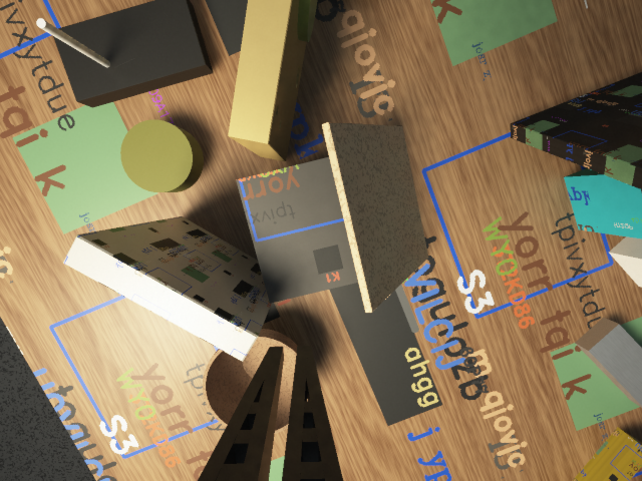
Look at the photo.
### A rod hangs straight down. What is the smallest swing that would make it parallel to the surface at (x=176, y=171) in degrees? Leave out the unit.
90

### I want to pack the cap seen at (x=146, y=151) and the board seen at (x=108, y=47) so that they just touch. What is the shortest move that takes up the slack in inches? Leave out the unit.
1

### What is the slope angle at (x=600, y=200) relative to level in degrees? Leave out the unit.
90

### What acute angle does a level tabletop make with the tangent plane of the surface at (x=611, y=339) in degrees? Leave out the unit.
1

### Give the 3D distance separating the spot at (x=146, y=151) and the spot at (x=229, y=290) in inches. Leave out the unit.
5

